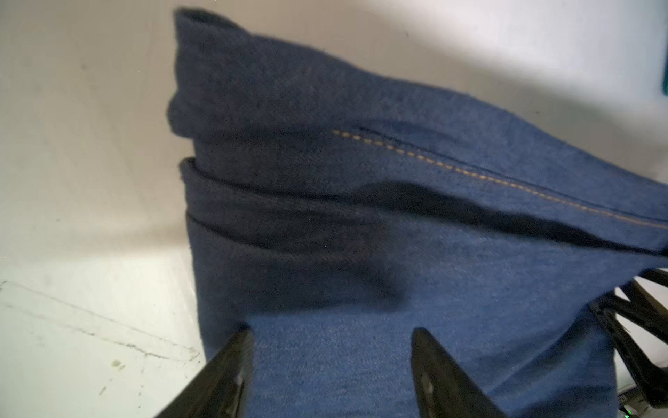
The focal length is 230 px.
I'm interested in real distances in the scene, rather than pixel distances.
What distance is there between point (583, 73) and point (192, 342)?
268 mm

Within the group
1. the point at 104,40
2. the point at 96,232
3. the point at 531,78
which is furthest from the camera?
the point at 531,78

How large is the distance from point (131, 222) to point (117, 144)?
32mm

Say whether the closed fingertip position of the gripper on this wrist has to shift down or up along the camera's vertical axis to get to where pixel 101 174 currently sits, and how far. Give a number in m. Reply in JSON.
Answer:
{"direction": "up", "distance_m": 0.064}

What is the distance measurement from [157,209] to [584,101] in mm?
238

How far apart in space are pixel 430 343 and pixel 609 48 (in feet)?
0.614

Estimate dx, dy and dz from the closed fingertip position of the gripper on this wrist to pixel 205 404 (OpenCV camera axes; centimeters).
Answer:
(-3.2, -0.3, -3.4)

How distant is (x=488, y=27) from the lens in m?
0.112

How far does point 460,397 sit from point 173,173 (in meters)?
0.127

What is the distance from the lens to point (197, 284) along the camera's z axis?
0.117m

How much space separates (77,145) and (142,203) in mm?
29

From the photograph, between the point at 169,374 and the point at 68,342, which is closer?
the point at 68,342

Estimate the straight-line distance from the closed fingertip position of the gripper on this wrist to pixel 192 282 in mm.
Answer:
80

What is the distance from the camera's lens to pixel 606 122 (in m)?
0.144

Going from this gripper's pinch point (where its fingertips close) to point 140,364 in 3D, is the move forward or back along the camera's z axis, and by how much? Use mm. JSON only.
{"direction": "forward", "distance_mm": 37}

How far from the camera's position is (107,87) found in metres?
0.087

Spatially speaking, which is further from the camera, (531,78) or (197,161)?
(531,78)

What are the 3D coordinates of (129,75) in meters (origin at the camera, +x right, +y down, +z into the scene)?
(-0.077, -0.047, 0.088)

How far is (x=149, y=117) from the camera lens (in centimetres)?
9.4

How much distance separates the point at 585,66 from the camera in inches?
5.24

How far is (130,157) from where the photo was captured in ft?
0.316

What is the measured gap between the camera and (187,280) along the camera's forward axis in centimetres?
12.1

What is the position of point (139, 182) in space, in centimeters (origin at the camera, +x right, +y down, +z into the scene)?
(-8.4, -1.0, 10.0)

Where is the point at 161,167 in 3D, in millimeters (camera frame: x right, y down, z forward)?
(-74, -16, 101)

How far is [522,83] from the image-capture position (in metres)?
0.124

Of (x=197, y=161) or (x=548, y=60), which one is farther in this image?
(x=548, y=60)

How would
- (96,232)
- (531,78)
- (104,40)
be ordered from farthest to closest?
(531,78)
(96,232)
(104,40)
